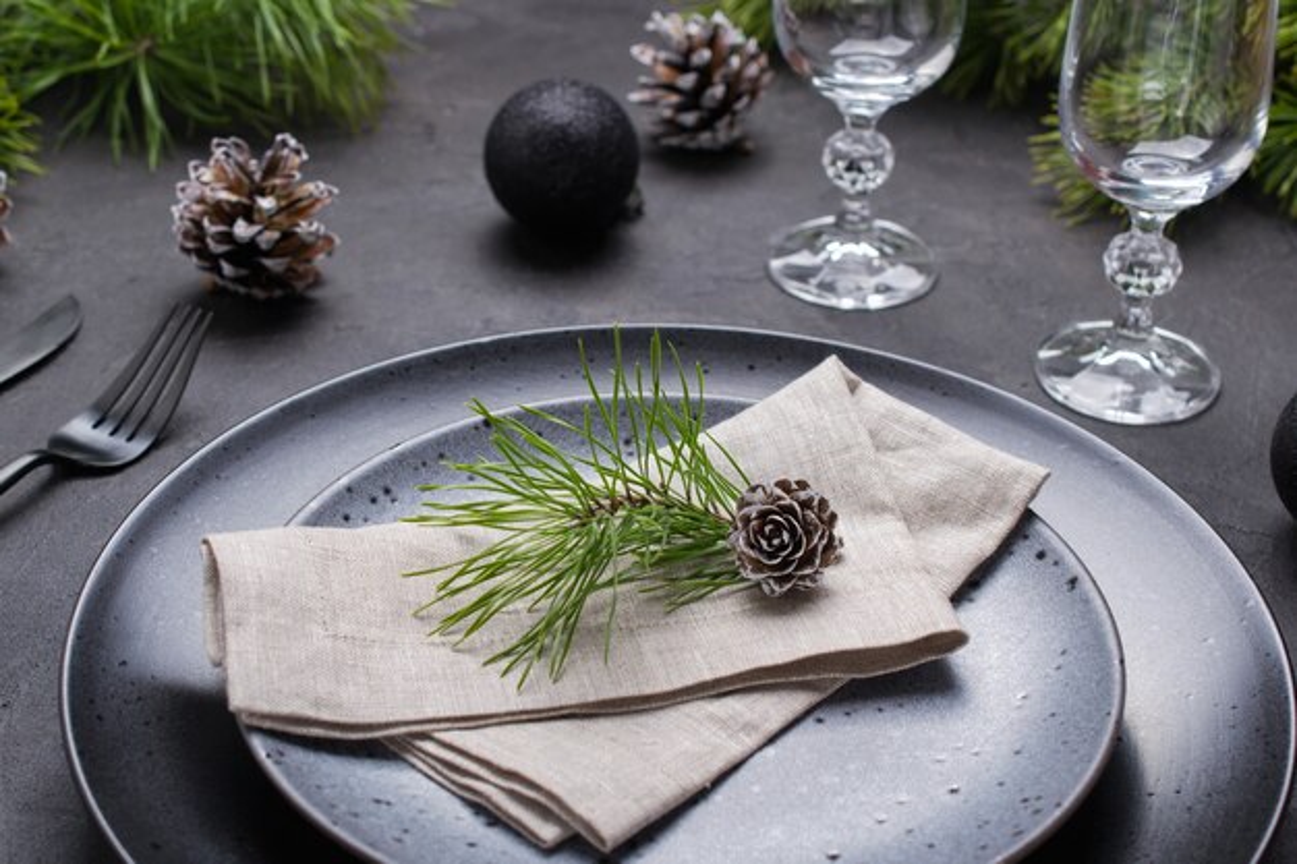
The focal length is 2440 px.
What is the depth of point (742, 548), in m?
0.596
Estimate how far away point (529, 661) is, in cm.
57.5
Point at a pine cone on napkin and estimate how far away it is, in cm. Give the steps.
Location: (784, 535)
Edges: (775, 481), (792, 587)
Apparent size = √((792 − 775)² + (587 − 481)²) = 107 px
Actual size ≈ 2.6 cm
Depth = focal length × actual size ÷ apparent size = 2440 × 2.6 ÷ 107 = 59.3 cm
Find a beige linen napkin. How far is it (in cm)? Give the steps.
Location: (690, 657)
Edges: (231, 707), (1020, 514)
Apparent size = √((1020 − 231)² + (707 − 514)²) = 812 px
Actual size ≈ 19.3 cm
Depth = focal length × actual size ÷ apparent size = 2440 × 19.3 ÷ 812 = 58.0 cm
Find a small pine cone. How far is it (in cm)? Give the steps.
Location: (253, 218)
Edges: (197, 160), (309, 286)
Apparent size = √((309 − 197)² + (286 − 160)²) = 169 px
Actual size ≈ 5.6 cm
Depth = focal length × actual size ÷ apparent size = 2440 × 5.6 ÷ 169 = 80.9 cm
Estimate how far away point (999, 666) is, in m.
0.585
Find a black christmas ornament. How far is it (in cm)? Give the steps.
Location: (562, 158)
Edges: (519, 92), (608, 226)
Apparent size = √((608 − 519)² + (226 − 92)²) = 161 px
Actual size ≈ 5.6 cm
Depth = focal length × actual size ÷ apparent size = 2440 × 5.6 ÷ 161 = 84.9 cm
